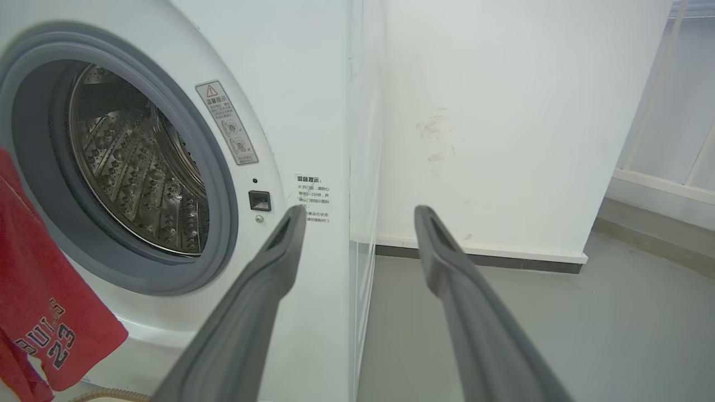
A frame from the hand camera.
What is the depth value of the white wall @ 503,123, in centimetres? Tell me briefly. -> Around 78.0 centimetres.
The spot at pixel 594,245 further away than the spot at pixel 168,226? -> yep
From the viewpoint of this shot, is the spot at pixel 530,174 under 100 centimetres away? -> yep
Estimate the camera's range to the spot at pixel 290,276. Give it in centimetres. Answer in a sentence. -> The depth is 8.8 centimetres.
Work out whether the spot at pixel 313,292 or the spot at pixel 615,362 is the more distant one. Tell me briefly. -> The spot at pixel 615,362, I'd say.
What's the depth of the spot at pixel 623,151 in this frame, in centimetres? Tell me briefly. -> Around 116.7 centimetres.
